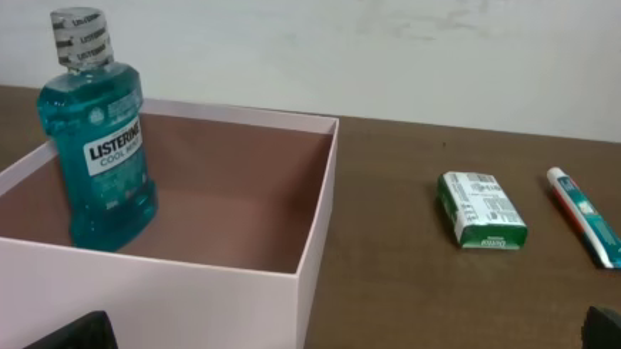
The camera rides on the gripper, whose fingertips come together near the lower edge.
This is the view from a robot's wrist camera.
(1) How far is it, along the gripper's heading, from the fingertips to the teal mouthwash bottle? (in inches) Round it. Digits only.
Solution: 8
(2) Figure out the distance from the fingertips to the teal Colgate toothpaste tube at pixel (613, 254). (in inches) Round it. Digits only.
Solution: 15
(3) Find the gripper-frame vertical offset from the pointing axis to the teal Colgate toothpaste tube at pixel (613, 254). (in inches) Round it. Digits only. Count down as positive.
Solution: 6
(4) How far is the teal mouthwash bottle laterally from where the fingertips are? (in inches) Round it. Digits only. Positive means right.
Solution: -6
